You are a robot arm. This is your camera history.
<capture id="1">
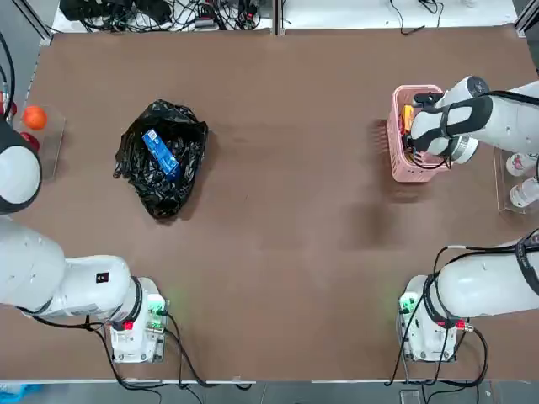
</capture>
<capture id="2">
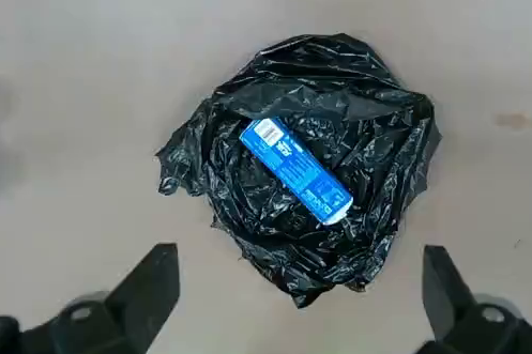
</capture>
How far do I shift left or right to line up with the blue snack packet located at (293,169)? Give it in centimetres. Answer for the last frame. left: 4.2 cm
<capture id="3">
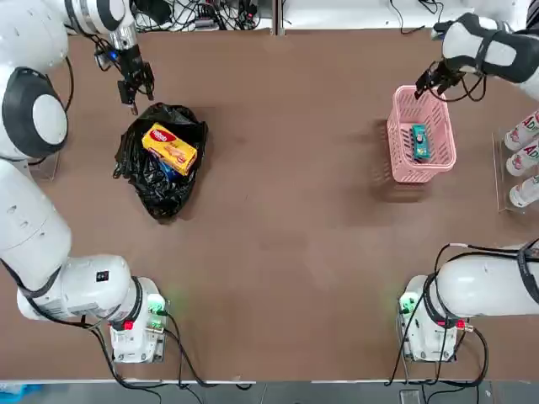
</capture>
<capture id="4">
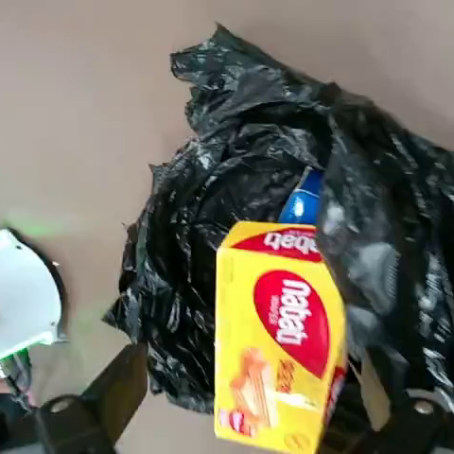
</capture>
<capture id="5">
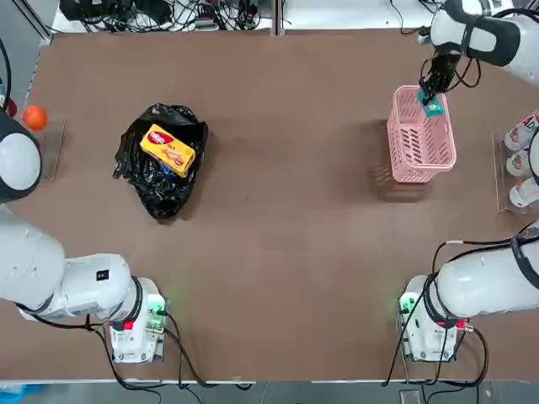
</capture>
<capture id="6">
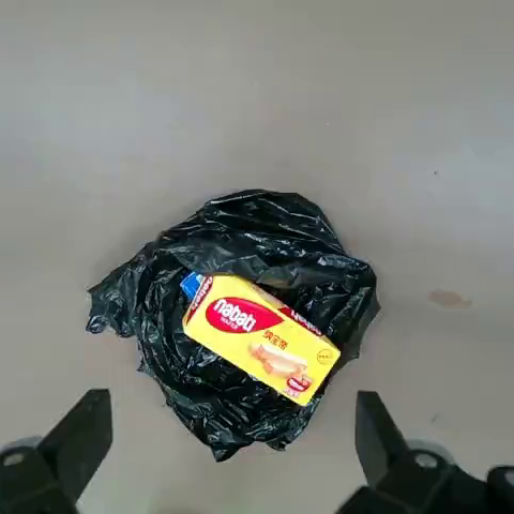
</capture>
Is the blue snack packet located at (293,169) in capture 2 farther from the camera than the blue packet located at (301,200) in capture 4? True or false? true
